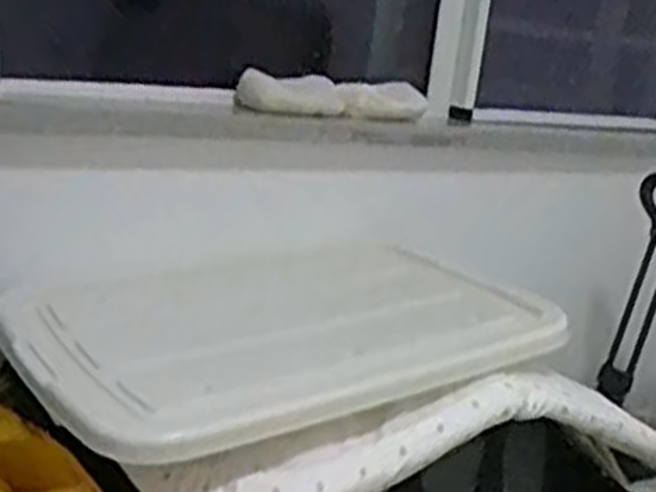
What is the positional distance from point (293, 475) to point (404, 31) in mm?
1361

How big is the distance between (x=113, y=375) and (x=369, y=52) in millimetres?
1268

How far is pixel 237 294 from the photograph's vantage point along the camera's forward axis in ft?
4.483

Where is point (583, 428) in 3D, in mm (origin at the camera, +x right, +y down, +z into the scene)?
(329, 235, 1306)

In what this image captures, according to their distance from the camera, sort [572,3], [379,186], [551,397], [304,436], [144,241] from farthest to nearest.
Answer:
[572,3] > [379,186] > [144,241] > [551,397] > [304,436]

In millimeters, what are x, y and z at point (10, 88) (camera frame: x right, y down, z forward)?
(-404, -201, 1314)

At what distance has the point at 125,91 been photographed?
1.377 meters

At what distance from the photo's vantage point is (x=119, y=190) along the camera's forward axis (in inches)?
55.38

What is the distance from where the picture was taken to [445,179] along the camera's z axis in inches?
68.40

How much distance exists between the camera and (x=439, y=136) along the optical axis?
1701mm

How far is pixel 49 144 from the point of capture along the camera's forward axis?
1.303 meters

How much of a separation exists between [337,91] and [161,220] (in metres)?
0.358

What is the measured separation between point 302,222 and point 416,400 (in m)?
0.474

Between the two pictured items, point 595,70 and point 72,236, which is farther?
point 595,70

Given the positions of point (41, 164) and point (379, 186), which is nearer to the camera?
point (41, 164)

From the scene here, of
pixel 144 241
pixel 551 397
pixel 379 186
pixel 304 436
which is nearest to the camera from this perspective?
pixel 304 436

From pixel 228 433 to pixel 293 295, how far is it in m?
0.337

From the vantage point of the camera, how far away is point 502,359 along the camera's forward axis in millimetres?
1281

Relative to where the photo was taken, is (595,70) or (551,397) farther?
(595,70)

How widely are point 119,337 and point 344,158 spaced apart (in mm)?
519

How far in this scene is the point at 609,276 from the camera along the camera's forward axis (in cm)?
197.0

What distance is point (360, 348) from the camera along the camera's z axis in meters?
1.282

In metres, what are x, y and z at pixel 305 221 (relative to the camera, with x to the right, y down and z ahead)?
(-0.035, -0.038, 1.587)
